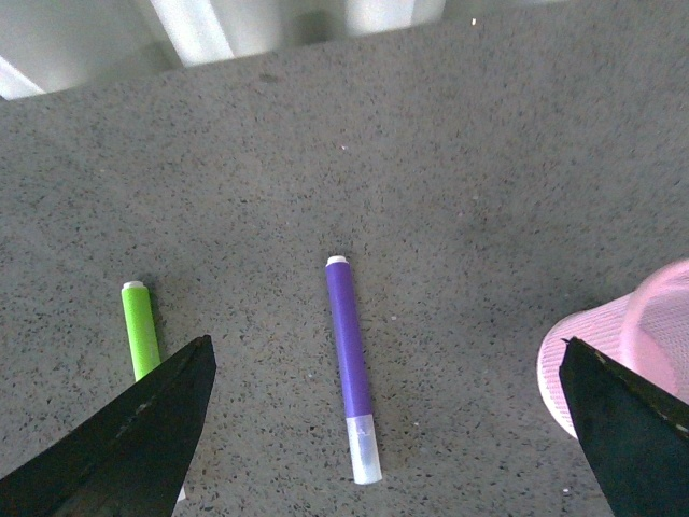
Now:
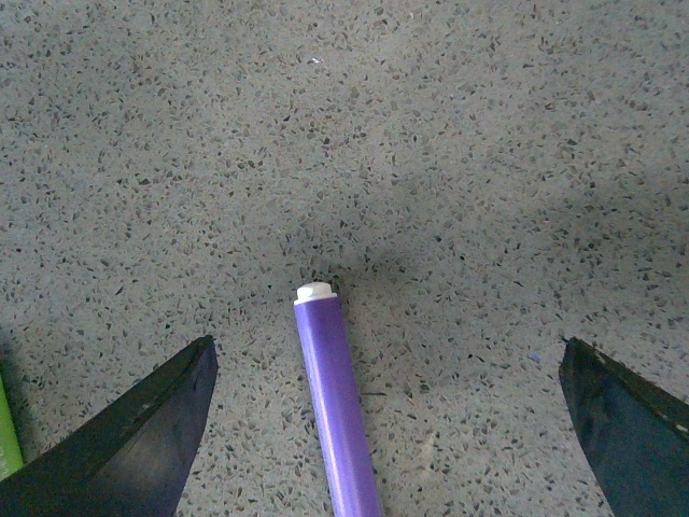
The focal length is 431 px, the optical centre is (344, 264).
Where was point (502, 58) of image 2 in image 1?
[440, 154]
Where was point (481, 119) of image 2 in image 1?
[429, 183]
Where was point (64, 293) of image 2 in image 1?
[190, 257]
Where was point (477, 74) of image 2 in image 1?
[427, 161]
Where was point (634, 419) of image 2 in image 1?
on the gripper
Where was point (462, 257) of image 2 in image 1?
[416, 251]
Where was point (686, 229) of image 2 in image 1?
[531, 244]
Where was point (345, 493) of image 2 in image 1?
[348, 367]
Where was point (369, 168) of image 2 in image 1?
[369, 203]
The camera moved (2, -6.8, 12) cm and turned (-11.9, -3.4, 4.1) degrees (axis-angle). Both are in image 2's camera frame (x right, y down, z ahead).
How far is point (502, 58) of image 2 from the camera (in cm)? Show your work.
Same point in image 1: (440, 154)
Lens distortion: small
Corrected for the turn = (440, 154) rotated by (11.9, 3.4, -4.1) degrees = (464, 41)
Shift in x = 464 - 502 = -38 px
Pixels from centre = 464 - 344 = 120 px
Depth = (focal length * move right - pixels from centre * move ahead) / shift = (431 * 2 - 120 * 12) / (-38) = (862 - 1440) / (-38) = -578 / (-38) = 15.2 cm
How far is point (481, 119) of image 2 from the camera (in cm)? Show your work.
Same point in image 1: (429, 183)
Lens distortion: small
Corrected for the turn = (429, 183) rotated by (11.9, 3.4, -4.1) degrees = (453, 76)
Shift in y = 76 - 119 = -43 px
Pixels from centre = 76 - 264 = -188 px
Depth = (focal length * move down - pixels from centre * move ahead) / shift = (431 * (-6.8) - (-188) * 12) / (-43) = (-2930.8 - (-2256)) / (-43) = -674.8 / (-43) = 15.7 cm
